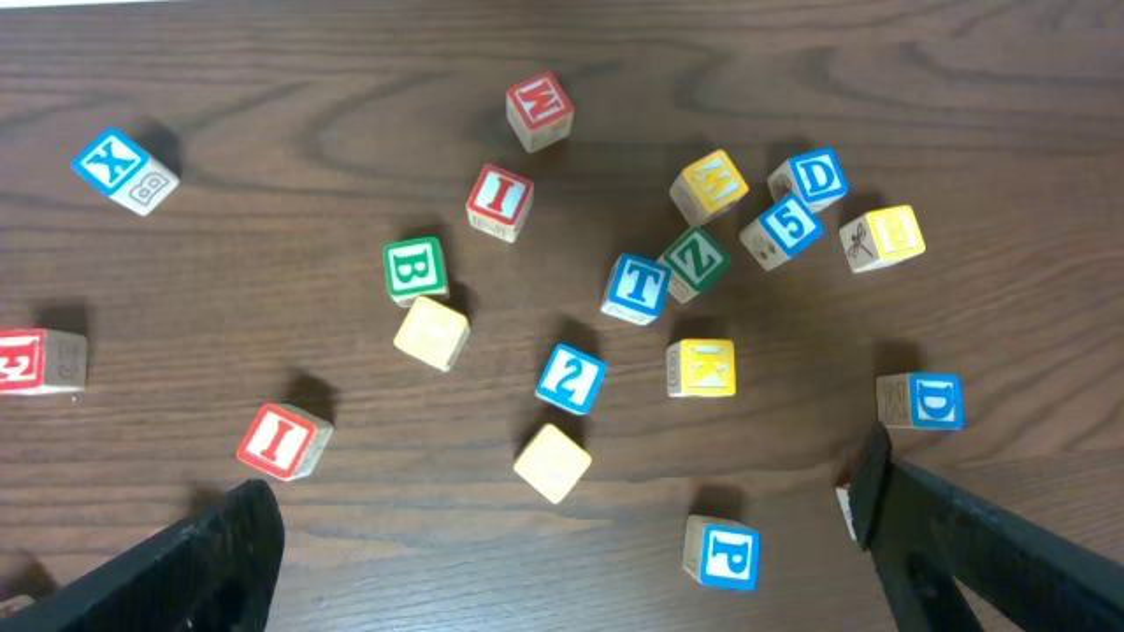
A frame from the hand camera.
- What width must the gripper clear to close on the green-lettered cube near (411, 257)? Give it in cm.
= 3
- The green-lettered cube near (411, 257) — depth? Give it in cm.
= 31
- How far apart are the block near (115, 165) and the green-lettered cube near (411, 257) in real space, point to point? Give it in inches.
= 7
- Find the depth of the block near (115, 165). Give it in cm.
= 31
